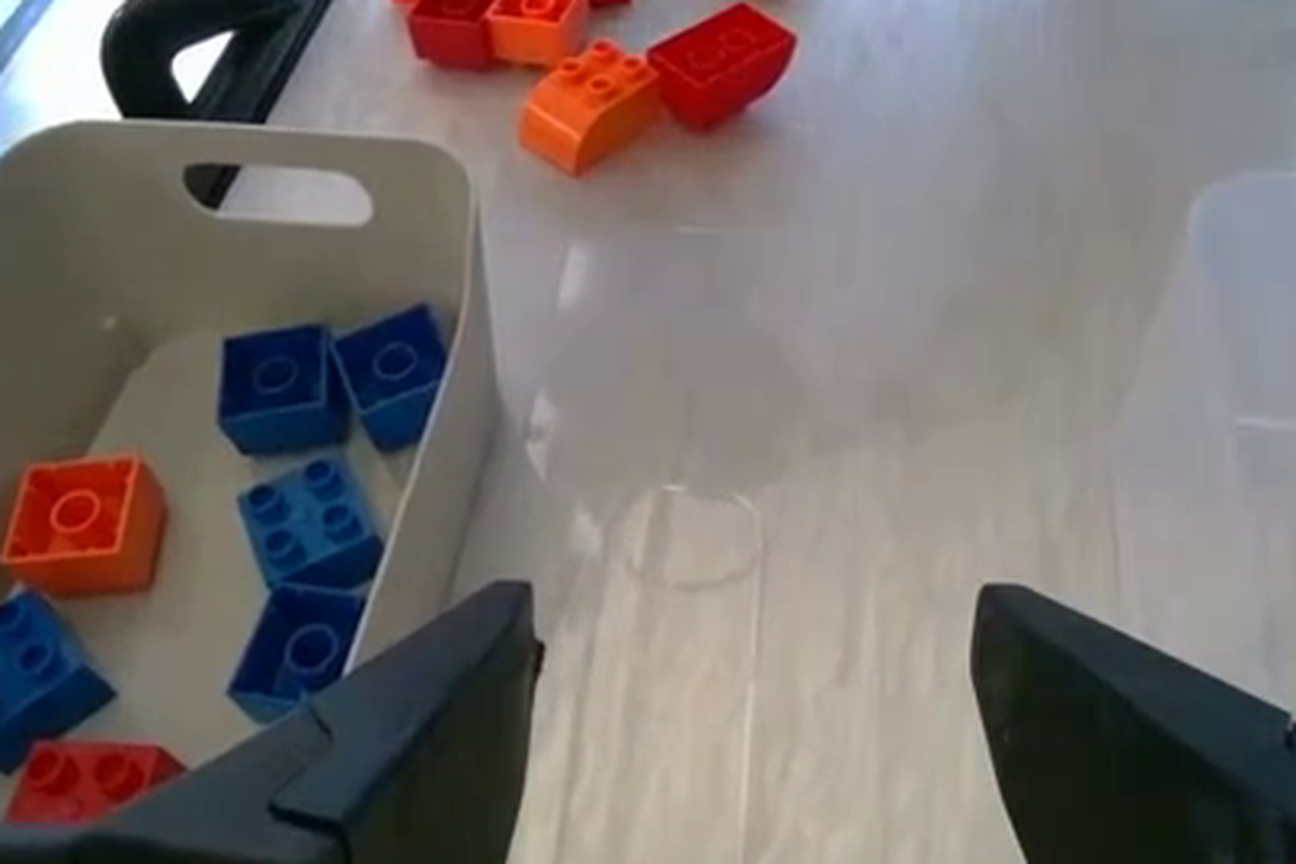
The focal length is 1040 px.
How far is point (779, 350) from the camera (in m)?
0.332
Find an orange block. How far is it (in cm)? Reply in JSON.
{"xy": [88, 504], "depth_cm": 28.6}
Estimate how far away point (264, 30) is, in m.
0.422
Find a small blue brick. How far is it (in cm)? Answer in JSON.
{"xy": [17, 689], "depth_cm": 25.6}
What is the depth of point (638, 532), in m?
0.298
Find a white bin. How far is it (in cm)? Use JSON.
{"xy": [36, 356], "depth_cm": 29.7}
